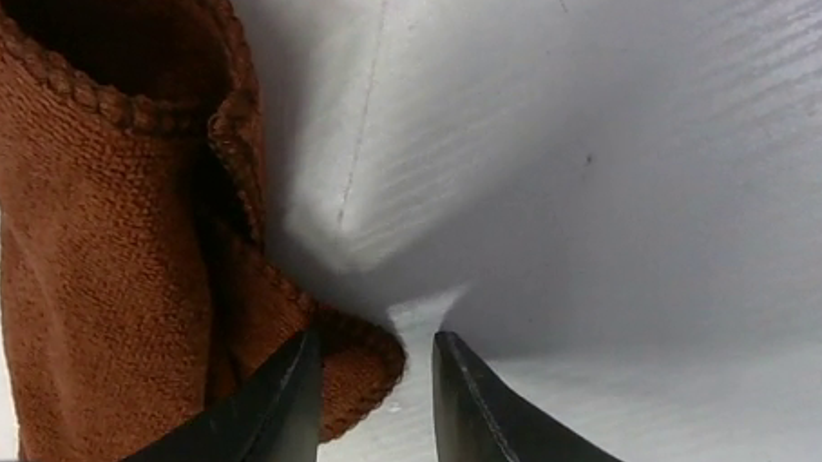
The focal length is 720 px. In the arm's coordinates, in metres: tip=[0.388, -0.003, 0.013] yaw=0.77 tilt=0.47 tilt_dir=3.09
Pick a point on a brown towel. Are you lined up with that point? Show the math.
Brown towel: at (114, 216)
Spot straight below the gripper: (375, 348)
Offset right in the image: about -0.037 m
Offset up in the image: about 0.038 m
Image right, in the arm's axes = (cos(yaw), sin(yaw)) = (cos(0.77), sin(0.77)) = (0.718, 0.696)
Image up, in the arm's axes = (-sin(yaw), cos(yaw)) = (-0.696, 0.718)
Move = offset right * image right + offset up * image up = -0.037 * (0.718, 0.696) + 0.038 * (-0.696, 0.718) = (-0.053, 0.002) m
New position = tip + move = (0.388, -0.003) + (-0.053, 0.002) = (0.335, -0.001) m
Distance to move = sqrt((-0.053)^2 + 0.002^2) = 0.053 m
Lined up (within 0.02 m)? 0.053 >= 0.02, so no
